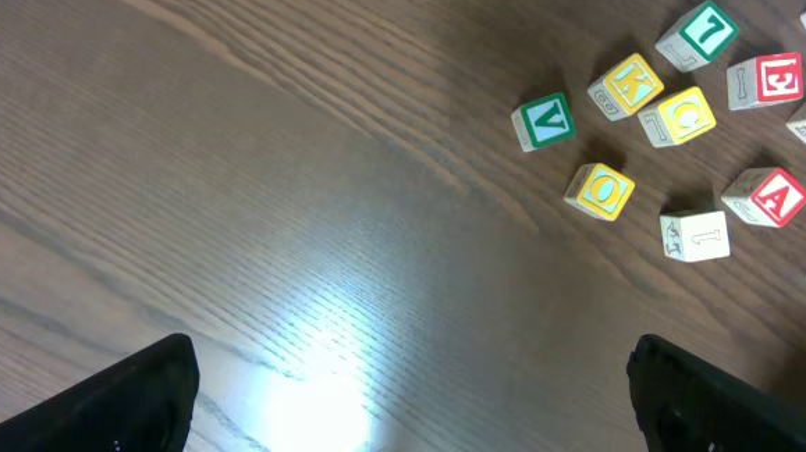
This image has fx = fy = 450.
Question: Determine whether the yellow-faced cube @ column 675, row 118 or the red-lettered block @ column 764, row 81 is closer to the gripper's fingertip. Format: JSON
Answer: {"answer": "yellow-faced cube"}

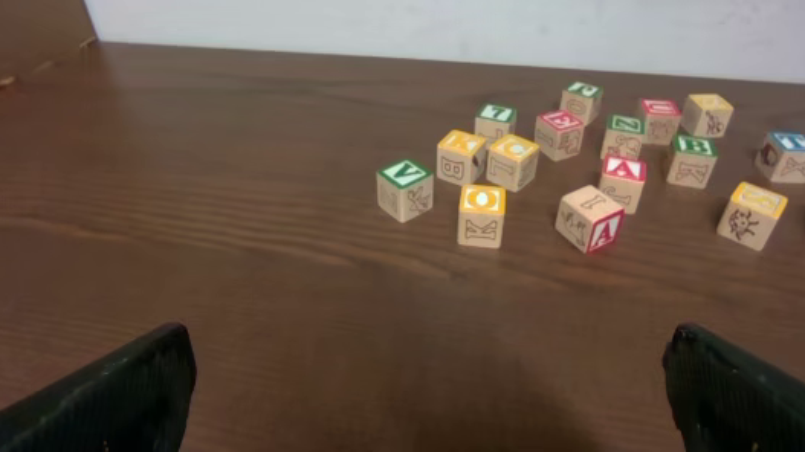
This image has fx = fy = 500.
Question: Determine whether the yellow-faced cube @ column 480, row 199 or the blue-lettered cube @ column 790, row 154 is closer to the gripper's fingertip. Format: JSON
Answer: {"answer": "yellow-faced cube"}

